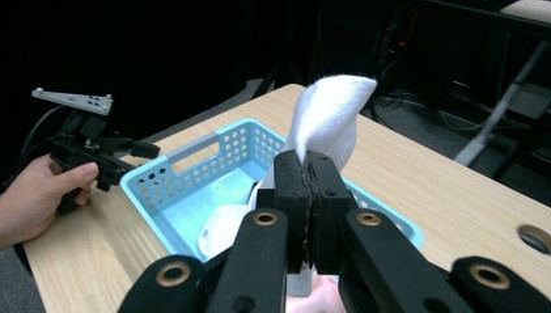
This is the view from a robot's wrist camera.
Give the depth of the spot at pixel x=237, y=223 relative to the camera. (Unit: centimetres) It's about 35.6 cm away.
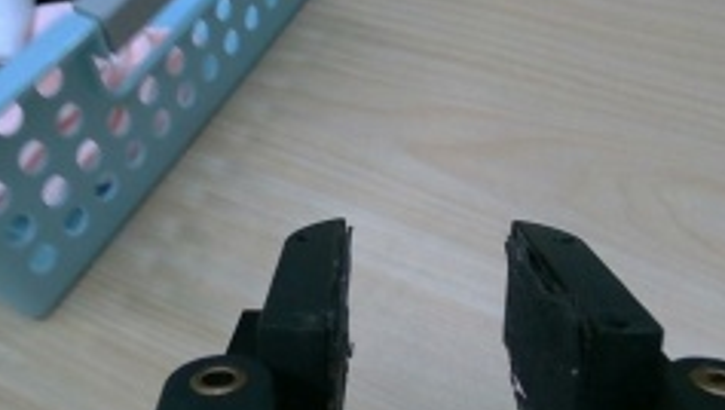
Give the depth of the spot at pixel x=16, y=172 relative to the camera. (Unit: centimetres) It's about 17.5 cm away.
